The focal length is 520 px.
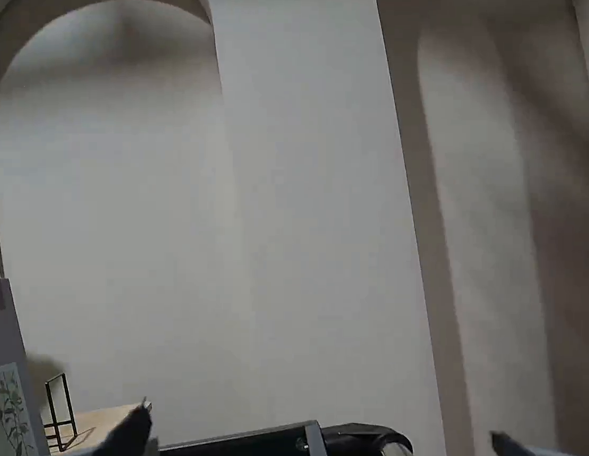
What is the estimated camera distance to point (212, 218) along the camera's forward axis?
5.498 feet

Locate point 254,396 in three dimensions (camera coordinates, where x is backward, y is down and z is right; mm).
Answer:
(-1610, 536, -133)

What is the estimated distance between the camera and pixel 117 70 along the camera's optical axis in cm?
172.1

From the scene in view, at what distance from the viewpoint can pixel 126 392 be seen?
5.253 ft

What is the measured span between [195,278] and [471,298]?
3.003ft

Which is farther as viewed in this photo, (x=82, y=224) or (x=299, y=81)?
(x=82, y=224)

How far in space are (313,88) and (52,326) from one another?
3.611 feet

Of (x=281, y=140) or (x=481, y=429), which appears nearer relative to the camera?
(x=281, y=140)

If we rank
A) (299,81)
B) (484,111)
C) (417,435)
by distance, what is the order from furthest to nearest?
(484,111), (299,81), (417,435)

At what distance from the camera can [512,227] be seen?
1724 mm

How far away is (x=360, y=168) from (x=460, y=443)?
0.979 meters

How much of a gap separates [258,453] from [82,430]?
0.830m

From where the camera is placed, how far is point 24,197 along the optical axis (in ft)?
5.456

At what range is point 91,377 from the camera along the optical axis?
160.4 cm

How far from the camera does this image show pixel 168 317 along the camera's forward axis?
163.5cm

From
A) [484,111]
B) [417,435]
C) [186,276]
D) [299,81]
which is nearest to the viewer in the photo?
[417,435]

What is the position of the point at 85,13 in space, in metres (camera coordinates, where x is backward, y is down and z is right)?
(-1.739, -0.719, -0.693)

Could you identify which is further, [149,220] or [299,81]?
[149,220]

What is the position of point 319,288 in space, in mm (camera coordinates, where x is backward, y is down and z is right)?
(-1479, 170, 69)

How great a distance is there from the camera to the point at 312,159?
4.995 ft

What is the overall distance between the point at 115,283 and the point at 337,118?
85.9 centimetres

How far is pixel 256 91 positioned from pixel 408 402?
1012 mm

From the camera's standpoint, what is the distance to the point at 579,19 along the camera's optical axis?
70.65 inches
